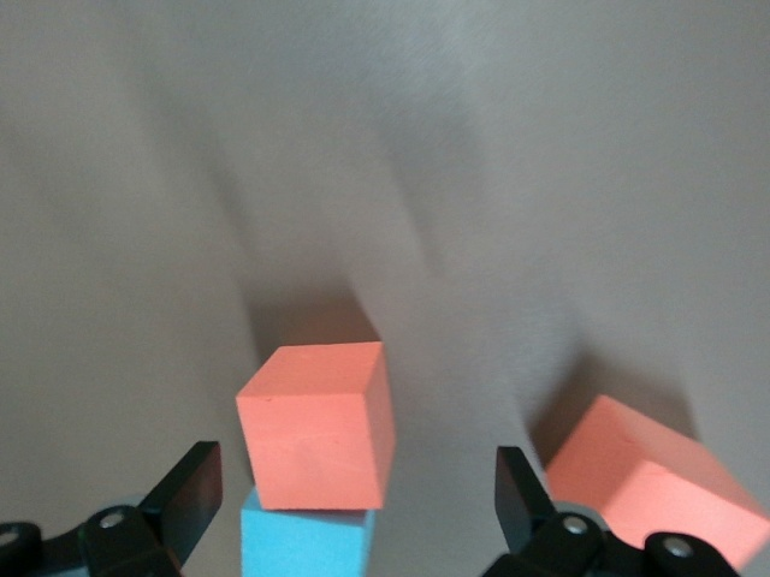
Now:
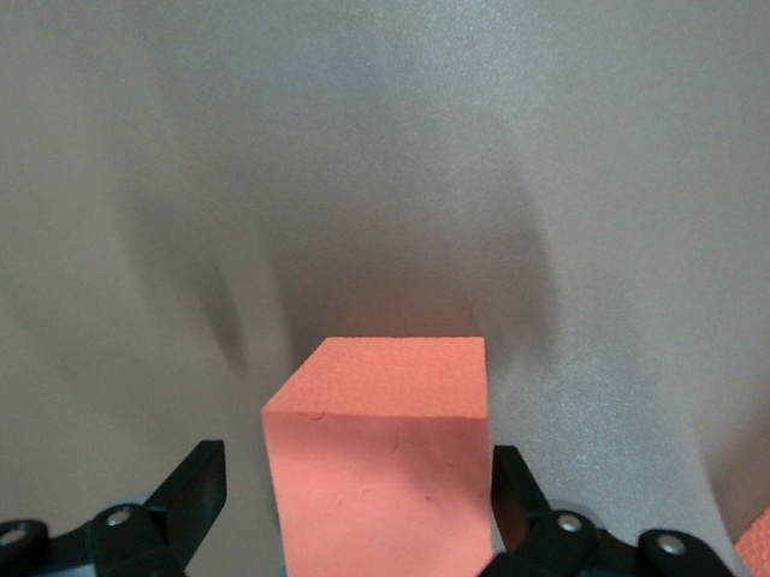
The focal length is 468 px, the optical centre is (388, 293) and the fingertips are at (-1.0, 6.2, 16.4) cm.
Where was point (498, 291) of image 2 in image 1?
[391, 311]
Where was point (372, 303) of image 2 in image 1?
[309, 323]
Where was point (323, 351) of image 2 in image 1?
[276, 356]
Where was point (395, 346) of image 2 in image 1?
[322, 351]
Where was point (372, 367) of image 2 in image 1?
[305, 367]
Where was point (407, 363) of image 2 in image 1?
[327, 363]
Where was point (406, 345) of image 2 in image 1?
[329, 350]
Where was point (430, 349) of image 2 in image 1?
[344, 351]
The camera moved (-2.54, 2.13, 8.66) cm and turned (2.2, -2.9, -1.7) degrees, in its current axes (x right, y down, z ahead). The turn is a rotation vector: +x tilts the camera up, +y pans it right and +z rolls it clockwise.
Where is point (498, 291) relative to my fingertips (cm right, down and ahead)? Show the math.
Match in image 1: (391, 311)
Lens distortion: small
Without the rotation = (391, 311) rotated by (-2.2, 2.9, 1.7) degrees = (414, 330)
Shift in x = 414 - 498 = -84 px
Pixels from centre = 414 - 388 = 26 px
Depth = (focal length * move right - pixels from centre * move ahead) / shift = (468 * (-2.54) - 26 * 8.66) / (-84) = (-1188.72 - 225.16) / (-84) = -1413.88 / (-84) = 16.8 cm
Right of the camera = (x - centre x) * depth / focal length = (498 - 388) * 16.8 / 468 = 3.9 cm
Down from the camera = (y - centre y) * depth / focal length = (291 - 293) * 16.8 / 468 = -0.1 cm
From the fingertips = (right, down, depth) - fingertips = (3.9, -0.1, 16.8) - (-1.0, 6.2, 16.4) = (4.9, -6.3, 0.4) cm
If I closed now, would that point be between the fingertips? no
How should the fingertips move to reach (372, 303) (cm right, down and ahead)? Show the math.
Match in image 1: (309, 323)
Lens distortion: small
Without the rotation = (309, 323) rotated by (-2.2, 2.9, 1.7) degrees = (332, 339)
Shift in x = 332 - 372 = -40 px
Pixels from centre = 332 - 388 = -56 px
Depth = (focal length * move right - pixels from centre * move ahead) / shift = (468 * (-2.54) - (-56) * 8.66) / (-40) = (-1188.72 - (-484.96)) / (-40) = -703.76 / (-40) = 17.6 cm
Right of the camera = (x - centre x) * depth / focal length = (372 - 388) * 17.6 / 468 = -0.6 cm
Down from the camera = (y - centre y) * depth / focal length = (303 - 293) * 17.6 / 468 = 0.4 cm
From the fingertips = (right, down, depth) - fingertips = (-0.6, 0.4, 17.6) - (-1.0, 6.2, 16.4) = (0.4, -5.8, 1.2) cm
If I closed now, would that point be between the fingertips? no
